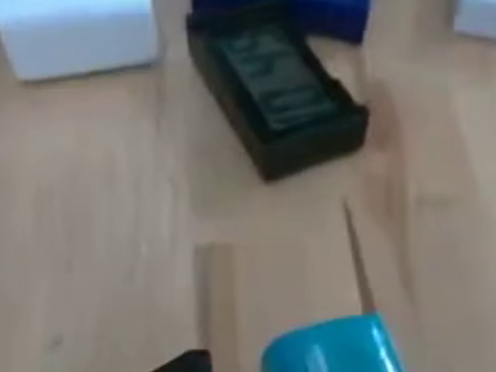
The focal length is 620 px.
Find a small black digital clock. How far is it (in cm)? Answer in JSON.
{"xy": [297, 118], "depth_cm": 18.3}
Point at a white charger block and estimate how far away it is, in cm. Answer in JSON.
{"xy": [76, 27], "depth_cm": 18.3}
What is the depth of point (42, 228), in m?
0.172
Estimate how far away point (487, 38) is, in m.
0.231
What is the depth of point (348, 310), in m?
0.168
